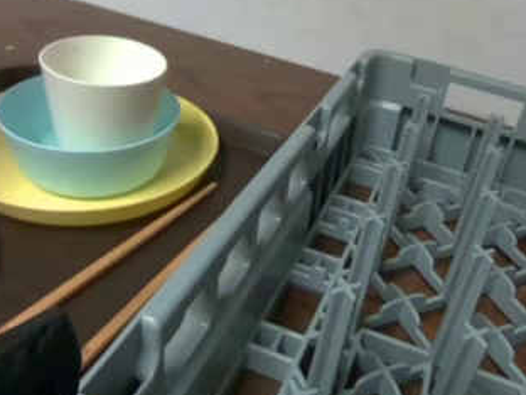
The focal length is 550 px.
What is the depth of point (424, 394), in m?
0.273
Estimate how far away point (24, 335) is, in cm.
8.2
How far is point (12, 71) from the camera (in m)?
0.480
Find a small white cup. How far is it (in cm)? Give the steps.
Location: (108, 90)
Edge pixels: (46, 92), (162, 92)
Span in the image = 162 - 46 = 116 px
True span: about 6.9 cm
Distance from the camera = focal length * true span / span in the image = 550 * 6.9 / 116 = 32.7 cm
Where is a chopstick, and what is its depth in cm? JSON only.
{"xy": [90, 274], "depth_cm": 30.8}
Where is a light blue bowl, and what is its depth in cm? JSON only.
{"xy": [66, 173], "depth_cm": 34.4}
